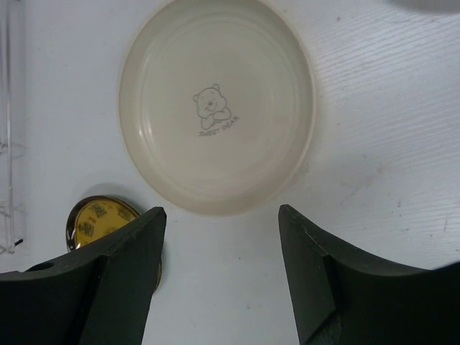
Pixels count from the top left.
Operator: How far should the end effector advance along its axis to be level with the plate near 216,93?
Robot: 15.9 centimetres.
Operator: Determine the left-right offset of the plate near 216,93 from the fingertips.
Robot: Left 0.8 centimetres.
